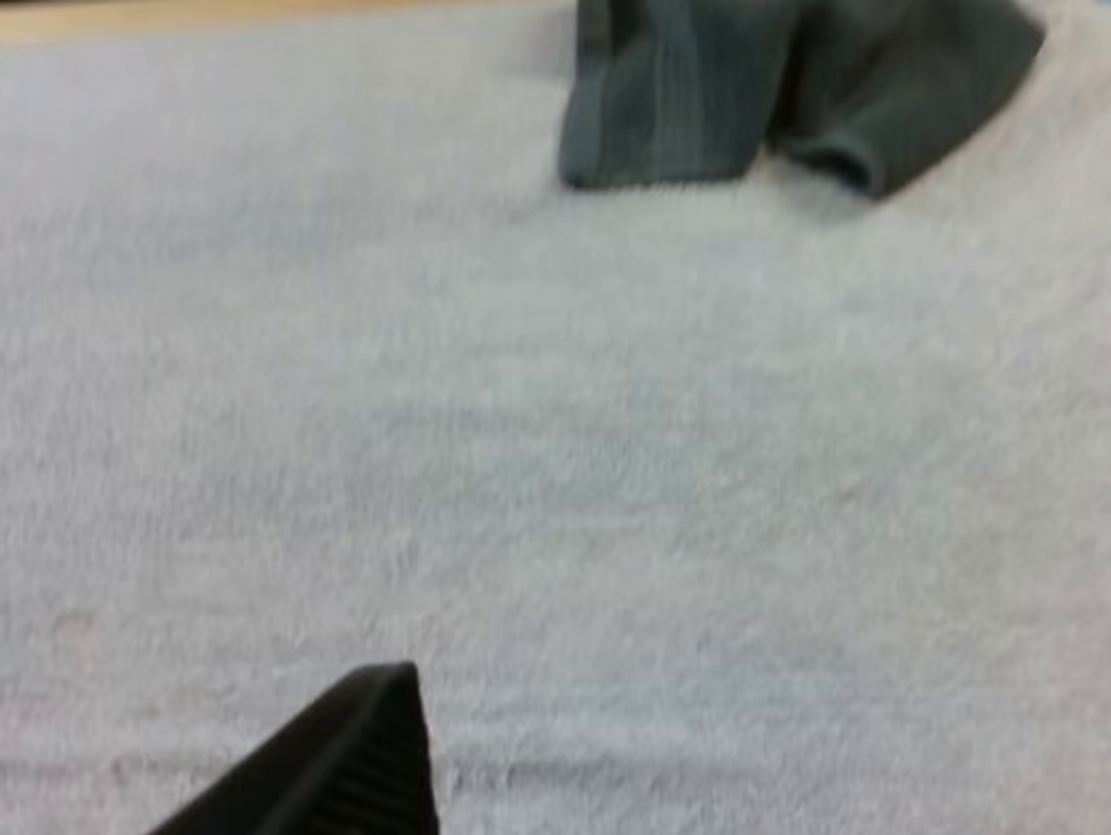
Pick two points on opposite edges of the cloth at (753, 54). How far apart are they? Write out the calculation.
True size ≈ 19.9 cm
Edge pixels: (579, 49), (1029, 63)
Apparent size = √((1029 − 579)² + (63 − 49)²) = 450 px
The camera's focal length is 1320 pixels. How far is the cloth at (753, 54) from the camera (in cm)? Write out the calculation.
Distance = focal length × true size / apparent size = 1320 × 19.9 / 450 = 58.4 cm
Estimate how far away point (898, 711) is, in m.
0.369
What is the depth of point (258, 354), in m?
0.504
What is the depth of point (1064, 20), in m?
0.590
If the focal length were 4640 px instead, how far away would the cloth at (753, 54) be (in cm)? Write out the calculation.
Distance = focal length × true size / apparent size = 4640 × 19.9 / 450 = 205.2 cm
